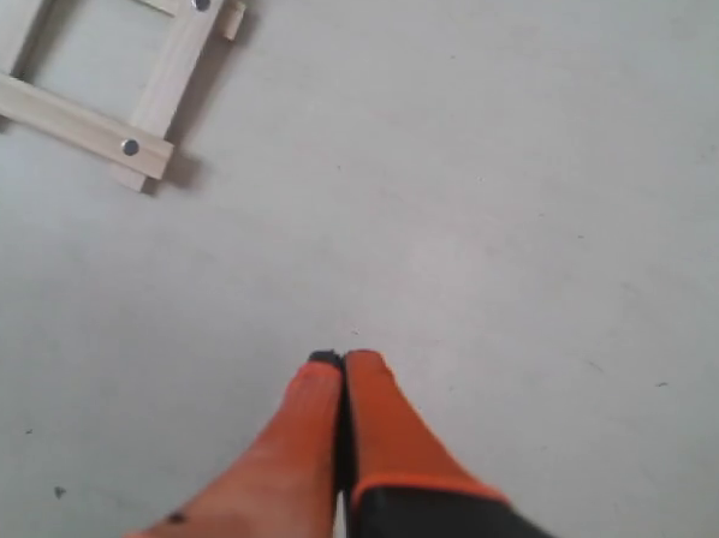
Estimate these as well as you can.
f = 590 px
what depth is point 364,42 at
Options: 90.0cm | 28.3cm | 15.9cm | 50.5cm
28.3cm
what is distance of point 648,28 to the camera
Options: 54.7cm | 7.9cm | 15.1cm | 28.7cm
28.7cm
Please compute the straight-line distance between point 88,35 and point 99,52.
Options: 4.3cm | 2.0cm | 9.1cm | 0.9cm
0.9cm
